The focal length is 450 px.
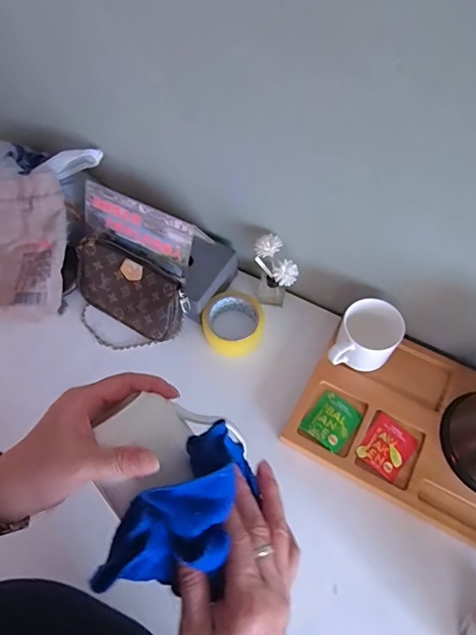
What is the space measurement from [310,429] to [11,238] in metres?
0.548

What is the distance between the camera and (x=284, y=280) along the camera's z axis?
2.196 feet

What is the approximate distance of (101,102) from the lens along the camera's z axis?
3.173 feet

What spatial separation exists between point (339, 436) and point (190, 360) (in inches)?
9.87

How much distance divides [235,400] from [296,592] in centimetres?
26.1

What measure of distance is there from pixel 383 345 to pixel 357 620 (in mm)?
339

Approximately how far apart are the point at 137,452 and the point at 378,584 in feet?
1.418

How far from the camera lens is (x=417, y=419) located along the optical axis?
0.658 m

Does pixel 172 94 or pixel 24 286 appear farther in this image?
pixel 172 94

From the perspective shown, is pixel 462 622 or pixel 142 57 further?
pixel 142 57

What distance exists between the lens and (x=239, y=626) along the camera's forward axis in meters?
0.276

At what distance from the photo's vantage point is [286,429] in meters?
0.640

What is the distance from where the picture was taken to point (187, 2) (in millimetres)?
844

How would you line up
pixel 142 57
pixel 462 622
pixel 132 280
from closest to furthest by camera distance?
1. pixel 462 622
2. pixel 132 280
3. pixel 142 57

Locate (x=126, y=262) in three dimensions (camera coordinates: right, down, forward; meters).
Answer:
(-0.168, -0.083, 0.689)

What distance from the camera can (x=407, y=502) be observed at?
23.57 inches

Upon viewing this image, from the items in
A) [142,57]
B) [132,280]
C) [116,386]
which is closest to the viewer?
[116,386]

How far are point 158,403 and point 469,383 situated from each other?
1.731 ft

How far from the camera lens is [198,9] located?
0.840 metres

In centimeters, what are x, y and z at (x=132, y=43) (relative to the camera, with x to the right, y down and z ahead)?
(-20.6, -53.1, 88.2)

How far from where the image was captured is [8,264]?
28.40 inches

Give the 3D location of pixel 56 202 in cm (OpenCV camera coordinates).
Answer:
(-27.7, -17.5, 69.1)

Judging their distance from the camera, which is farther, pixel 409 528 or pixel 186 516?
pixel 409 528
